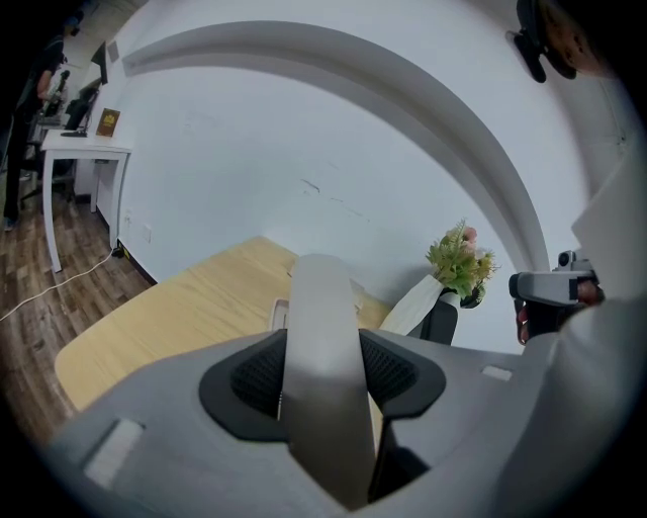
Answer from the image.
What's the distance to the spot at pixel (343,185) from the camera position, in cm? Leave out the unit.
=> 50.5
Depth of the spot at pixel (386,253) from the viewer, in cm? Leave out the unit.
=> 56.4
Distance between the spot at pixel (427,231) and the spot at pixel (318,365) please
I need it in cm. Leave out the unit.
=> 63.4
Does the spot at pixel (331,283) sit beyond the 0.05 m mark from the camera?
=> yes
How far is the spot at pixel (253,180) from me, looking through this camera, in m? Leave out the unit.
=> 0.510
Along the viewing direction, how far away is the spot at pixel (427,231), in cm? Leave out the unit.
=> 53.3
